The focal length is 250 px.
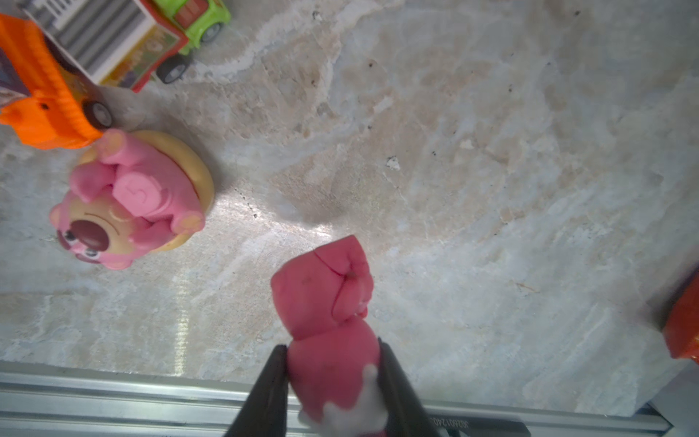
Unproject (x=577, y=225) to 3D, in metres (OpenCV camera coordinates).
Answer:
(0.169, 0.004, 0.168)

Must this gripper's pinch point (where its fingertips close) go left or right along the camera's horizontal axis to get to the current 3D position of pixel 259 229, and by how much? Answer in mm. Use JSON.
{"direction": "left", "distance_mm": 41}

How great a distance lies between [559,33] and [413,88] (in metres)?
0.076

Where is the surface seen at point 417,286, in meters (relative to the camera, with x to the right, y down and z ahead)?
(0.061, 0.046, 0.173)

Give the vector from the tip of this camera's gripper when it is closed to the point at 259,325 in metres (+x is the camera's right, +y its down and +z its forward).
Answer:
(-0.049, 0.020, 0.077)

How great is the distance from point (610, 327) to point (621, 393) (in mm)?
107

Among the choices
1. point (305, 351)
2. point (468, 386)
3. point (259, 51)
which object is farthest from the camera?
point (468, 386)

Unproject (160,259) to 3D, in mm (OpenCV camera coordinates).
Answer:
(-101, 23, 145)

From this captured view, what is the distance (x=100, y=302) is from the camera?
152 mm

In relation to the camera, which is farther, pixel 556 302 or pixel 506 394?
pixel 506 394

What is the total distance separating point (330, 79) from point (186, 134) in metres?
0.075

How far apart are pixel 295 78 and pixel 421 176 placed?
0.084 m

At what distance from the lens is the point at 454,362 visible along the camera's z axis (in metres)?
0.208

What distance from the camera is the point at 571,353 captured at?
220 mm

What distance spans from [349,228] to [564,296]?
186mm

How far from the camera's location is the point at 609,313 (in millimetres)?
205

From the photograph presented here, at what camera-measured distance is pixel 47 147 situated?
0.101 meters

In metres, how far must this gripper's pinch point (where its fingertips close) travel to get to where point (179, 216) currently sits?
0.082

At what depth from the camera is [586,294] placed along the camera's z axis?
0.194 meters

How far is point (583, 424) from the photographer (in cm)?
26.8

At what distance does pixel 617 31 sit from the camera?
0.408 feet

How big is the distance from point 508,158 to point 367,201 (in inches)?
3.39

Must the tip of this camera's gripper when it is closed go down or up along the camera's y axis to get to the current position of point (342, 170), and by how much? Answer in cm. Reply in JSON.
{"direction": "up", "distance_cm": 7.5}

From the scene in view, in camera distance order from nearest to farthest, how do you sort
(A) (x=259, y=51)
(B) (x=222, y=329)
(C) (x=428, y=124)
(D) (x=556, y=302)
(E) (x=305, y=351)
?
(E) (x=305, y=351) → (A) (x=259, y=51) → (C) (x=428, y=124) → (B) (x=222, y=329) → (D) (x=556, y=302)

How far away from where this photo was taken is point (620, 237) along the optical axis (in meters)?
0.175

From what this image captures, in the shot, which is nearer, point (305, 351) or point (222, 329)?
point (305, 351)
